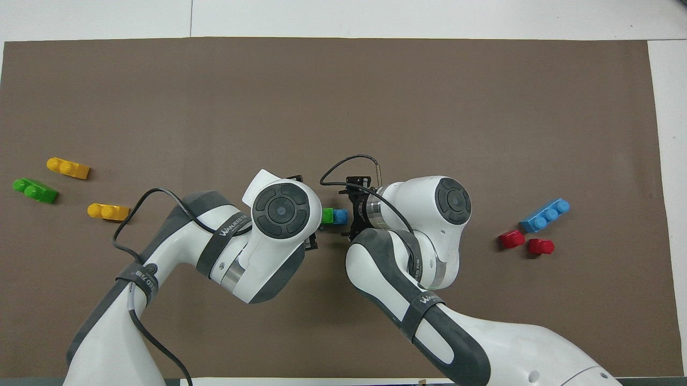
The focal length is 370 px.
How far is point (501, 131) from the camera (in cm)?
87.8
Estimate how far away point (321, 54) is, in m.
0.893
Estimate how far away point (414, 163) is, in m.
0.866
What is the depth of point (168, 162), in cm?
86.5
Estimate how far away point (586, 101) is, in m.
0.882
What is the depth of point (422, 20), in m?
0.906
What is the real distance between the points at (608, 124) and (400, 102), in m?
0.499
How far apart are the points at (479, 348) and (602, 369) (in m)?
0.119
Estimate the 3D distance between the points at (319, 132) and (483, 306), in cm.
54.9
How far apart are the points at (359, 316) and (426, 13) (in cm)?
74.7
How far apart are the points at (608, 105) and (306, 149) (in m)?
0.732
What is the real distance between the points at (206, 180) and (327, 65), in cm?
39.8
